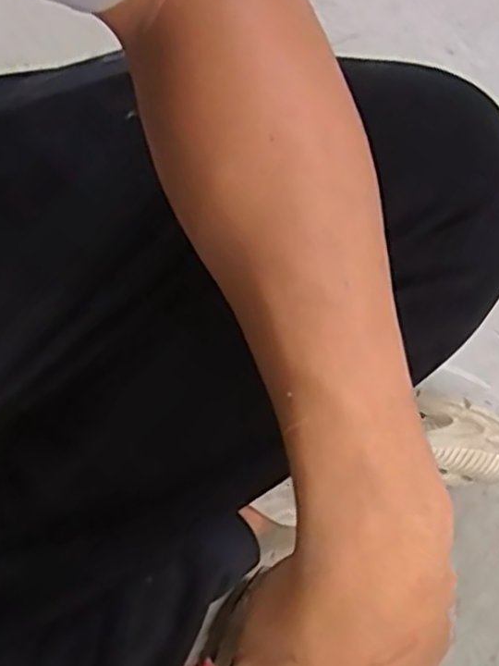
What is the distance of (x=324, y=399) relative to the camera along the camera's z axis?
9.33 inches

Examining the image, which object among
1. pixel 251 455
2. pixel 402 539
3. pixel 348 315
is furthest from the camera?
pixel 251 455

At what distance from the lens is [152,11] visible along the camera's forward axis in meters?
0.281

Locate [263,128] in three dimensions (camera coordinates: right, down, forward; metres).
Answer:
(0.007, -0.073, 0.260)

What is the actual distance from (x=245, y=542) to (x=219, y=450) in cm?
10.4

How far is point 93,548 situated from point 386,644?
0.188m

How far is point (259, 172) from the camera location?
259 millimetres

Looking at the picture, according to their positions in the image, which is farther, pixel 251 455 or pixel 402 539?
pixel 251 455

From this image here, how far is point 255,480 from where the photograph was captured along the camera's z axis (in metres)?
0.356

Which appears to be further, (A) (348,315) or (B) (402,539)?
(A) (348,315)

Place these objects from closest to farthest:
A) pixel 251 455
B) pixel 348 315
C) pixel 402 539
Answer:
pixel 402 539, pixel 348 315, pixel 251 455

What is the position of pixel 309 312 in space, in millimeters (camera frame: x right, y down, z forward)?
(22, -7, 247)

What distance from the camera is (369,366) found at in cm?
24.6

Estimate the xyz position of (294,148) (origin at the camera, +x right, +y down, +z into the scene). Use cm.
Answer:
(1.7, -6.7, 26.1)

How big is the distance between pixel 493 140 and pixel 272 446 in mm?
182

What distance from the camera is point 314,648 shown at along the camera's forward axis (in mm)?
231

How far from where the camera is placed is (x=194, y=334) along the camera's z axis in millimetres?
355

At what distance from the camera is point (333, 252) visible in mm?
255

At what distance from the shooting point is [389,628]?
0.227 m

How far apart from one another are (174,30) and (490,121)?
0.486 feet
